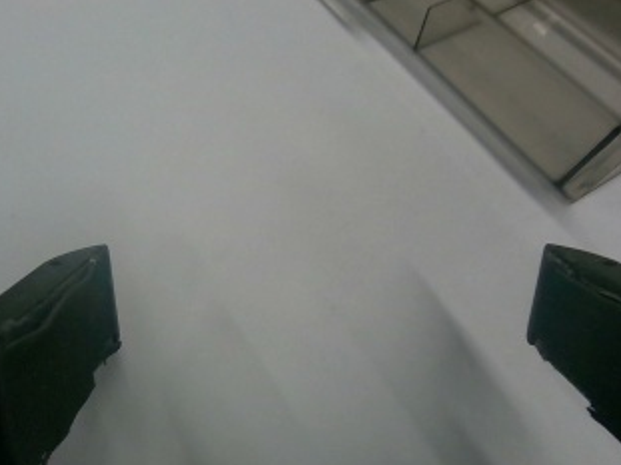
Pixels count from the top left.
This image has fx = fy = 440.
### Please verify whether the lens is less than 80 millimetres from the spot at (356,76).
No

### Depth comparison between the spot at (484,192) and the spot at (64,332): which is farther? Tell me briefly.
The spot at (484,192), by depth.

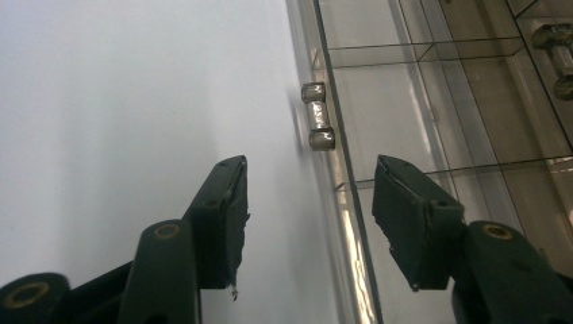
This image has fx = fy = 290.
### Please verify whether the lens is less than 290 millimetres from the spot at (419,34).
Yes

### Depth comparison between the spot at (527,91) and the spot at (279,296): which is farther? Tell me briefly.
The spot at (527,91), by depth.

